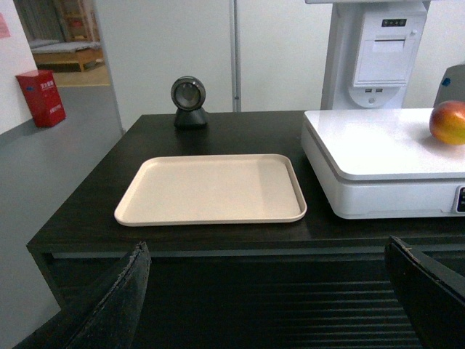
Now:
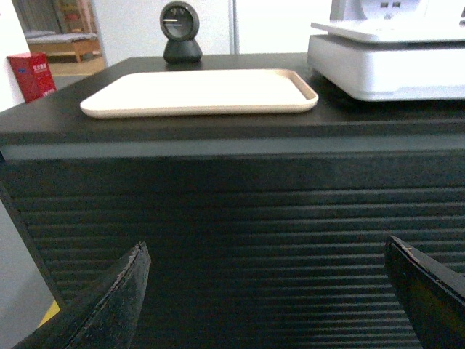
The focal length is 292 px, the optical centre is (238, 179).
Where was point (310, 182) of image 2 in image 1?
[300, 278]
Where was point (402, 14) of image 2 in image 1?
[384, 97]
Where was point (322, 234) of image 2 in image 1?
[310, 312]
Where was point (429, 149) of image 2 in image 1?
hidden
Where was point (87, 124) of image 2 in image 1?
[122, 233]
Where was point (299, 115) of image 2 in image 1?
[291, 226]
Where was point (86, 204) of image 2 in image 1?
hidden
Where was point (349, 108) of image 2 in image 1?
[332, 217]
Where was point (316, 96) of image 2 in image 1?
[305, 206]
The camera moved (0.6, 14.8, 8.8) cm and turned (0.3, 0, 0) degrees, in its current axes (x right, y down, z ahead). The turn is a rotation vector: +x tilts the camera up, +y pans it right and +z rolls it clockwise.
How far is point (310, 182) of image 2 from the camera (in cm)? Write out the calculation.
Match in image 1: (300, 278)
Lens distortion: small
Corrected for the turn = (300, 278) rotated by (-0.3, 0, 0) degrees = (300, 280)
Parallax in y = 280 − 182 = 98 px
Pixels from centre = 280 − 179 = 101 px
Depth = (focal length × move down − pixels from centre × move ahead) / parallax = (292 × 14.8 − 101 × 8.8) / 98 = (4321.6 − 888.8) / 98 = 3432.8 / 98 = 35.0 cm
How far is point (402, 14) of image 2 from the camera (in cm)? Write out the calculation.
Match in image 1: (384, 97)
Lens distortion: small
Corrected for the turn = (384, 97) rotated by (-0.3, 0, 0) degrees = (384, 99)
Parallax in y = 99 − 14 = 85 px
Pixels from centre = 99 − 179 = -80 px
Depth = (focal length × move down − pixels from centre × move ahead) / parallax = (292 × 14.8 − (-80) × 8.8) / 85 = (4321.6 − (-704)) / 85 = 5025.6 / 85 = 59.1 cm
